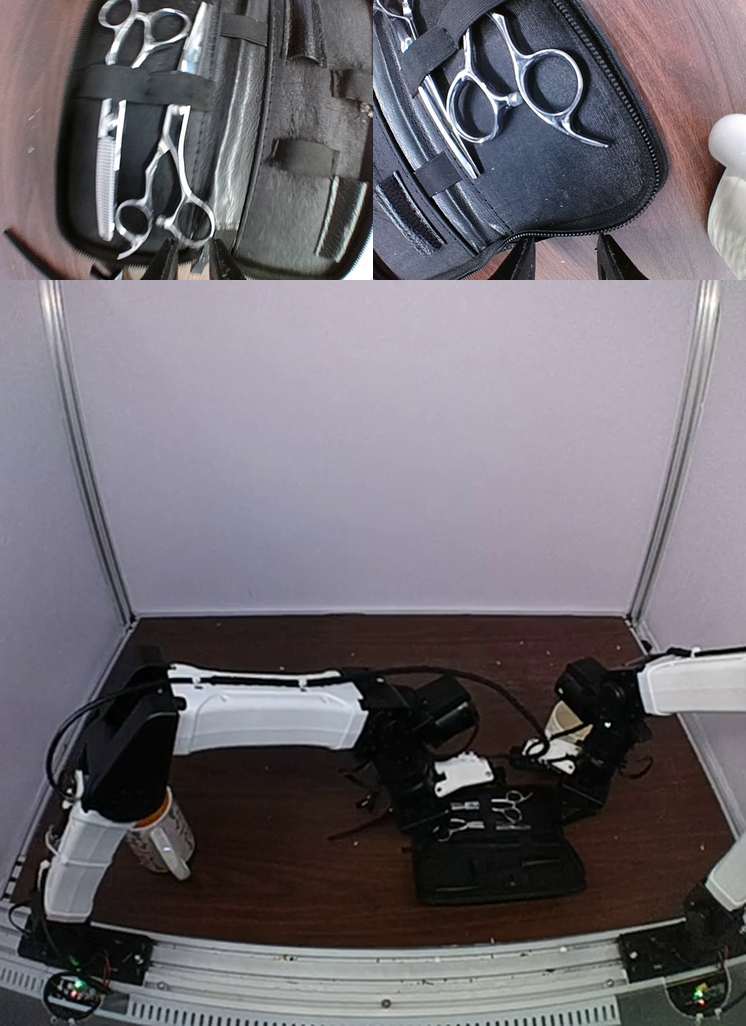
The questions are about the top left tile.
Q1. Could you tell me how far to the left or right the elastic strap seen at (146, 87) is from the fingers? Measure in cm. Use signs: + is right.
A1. -2.6

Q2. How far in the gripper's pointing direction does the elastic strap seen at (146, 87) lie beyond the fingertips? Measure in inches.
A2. 1.6

